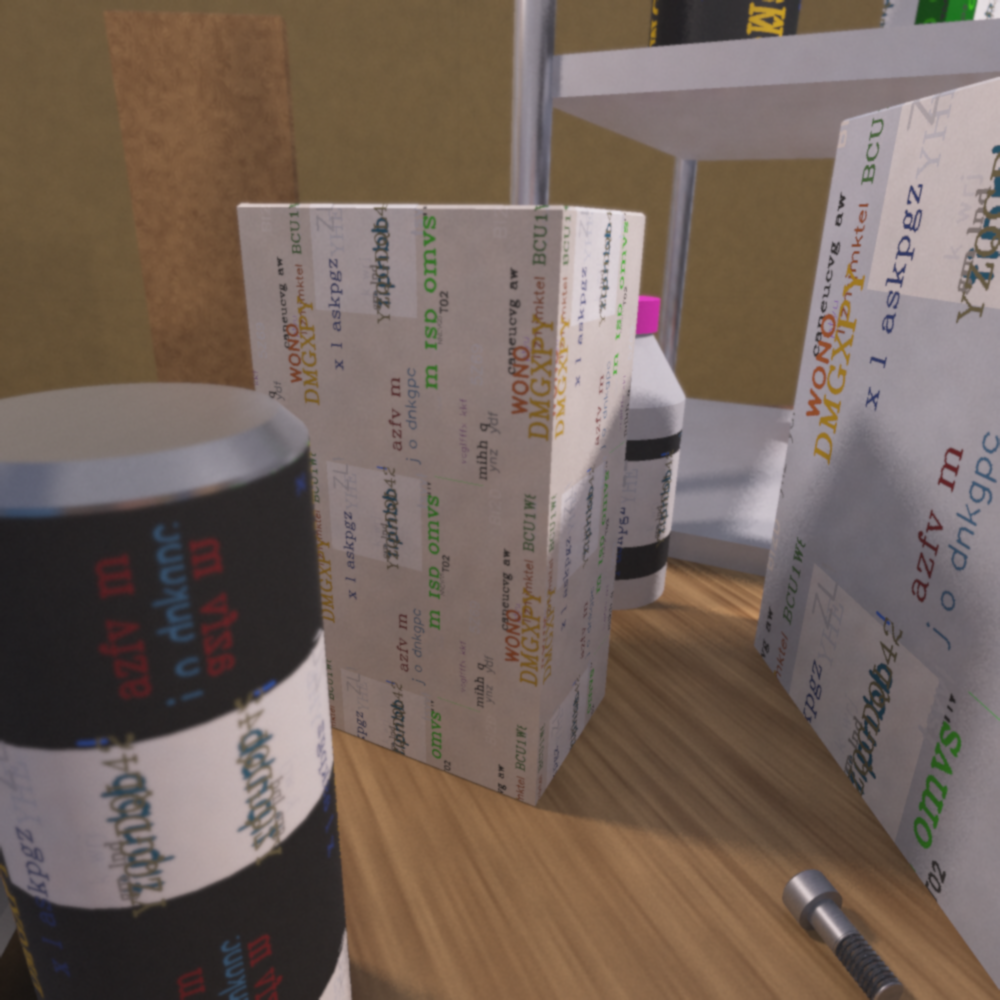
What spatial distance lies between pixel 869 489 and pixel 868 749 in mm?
78

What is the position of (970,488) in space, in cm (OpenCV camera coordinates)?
(11.2, -0.3, 17.2)

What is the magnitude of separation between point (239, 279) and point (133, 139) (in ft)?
0.906

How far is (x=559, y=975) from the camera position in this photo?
0.165 metres

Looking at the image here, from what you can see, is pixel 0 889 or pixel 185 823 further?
pixel 0 889

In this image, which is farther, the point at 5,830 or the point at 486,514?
the point at 486,514

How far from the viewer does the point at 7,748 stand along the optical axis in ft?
0.300

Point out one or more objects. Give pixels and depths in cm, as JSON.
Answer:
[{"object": "box", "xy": [456, 461], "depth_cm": 18.7}]

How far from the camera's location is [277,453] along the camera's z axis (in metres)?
0.097

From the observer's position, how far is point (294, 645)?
106mm

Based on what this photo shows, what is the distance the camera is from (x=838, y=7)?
10.720 ft

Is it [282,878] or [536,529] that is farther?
[536,529]

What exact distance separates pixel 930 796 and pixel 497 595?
12.4 cm

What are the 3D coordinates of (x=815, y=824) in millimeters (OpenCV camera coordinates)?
(92, 94, 209)

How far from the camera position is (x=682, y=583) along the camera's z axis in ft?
1.150

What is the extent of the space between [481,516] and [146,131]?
1.362 meters

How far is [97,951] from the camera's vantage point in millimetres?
103

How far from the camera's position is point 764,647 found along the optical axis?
11.30 inches
